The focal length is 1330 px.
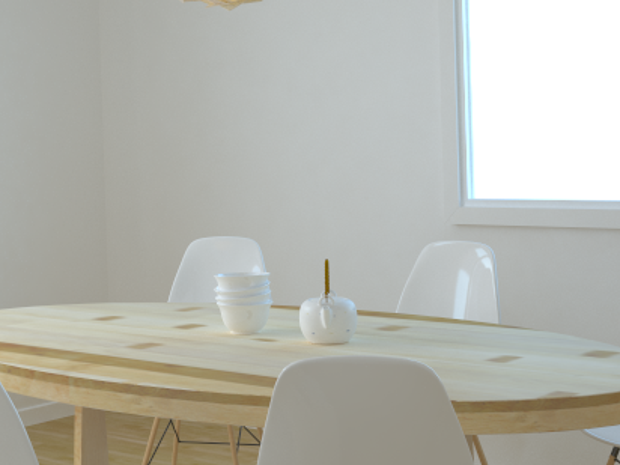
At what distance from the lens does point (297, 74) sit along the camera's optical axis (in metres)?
5.42

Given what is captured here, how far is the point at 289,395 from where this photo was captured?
2.21 metres

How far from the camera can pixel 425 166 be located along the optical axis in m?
5.08

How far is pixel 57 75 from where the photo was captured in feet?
19.4

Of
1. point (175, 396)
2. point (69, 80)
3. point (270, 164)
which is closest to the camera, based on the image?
point (175, 396)

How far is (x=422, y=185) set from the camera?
5.09m

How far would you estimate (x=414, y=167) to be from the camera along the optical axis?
5.11 meters

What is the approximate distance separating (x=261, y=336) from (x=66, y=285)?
2.67m

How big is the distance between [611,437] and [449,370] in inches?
27.3

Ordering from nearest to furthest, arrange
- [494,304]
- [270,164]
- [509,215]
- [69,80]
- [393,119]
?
[494,304]
[509,215]
[393,119]
[270,164]
[69,80]

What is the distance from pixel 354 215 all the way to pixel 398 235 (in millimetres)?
218

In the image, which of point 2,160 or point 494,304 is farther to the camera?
point 2,160

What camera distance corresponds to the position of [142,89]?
5.98 meters

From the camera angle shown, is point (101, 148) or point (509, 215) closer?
point (509, 215)

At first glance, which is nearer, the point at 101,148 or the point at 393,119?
the point at 393,119

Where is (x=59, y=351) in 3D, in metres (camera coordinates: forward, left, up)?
(3.35, 0.63, -0.30)

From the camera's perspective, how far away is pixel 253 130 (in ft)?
18.3

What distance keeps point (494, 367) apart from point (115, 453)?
2661mm

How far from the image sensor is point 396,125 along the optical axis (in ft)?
16.9

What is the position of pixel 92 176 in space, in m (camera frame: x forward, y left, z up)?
(6.11, 1.01, 0.26)

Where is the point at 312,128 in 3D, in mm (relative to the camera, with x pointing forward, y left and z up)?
(5394, -8, 422)

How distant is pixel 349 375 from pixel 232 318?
4.56 feet

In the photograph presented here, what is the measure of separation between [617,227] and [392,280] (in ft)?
3.24
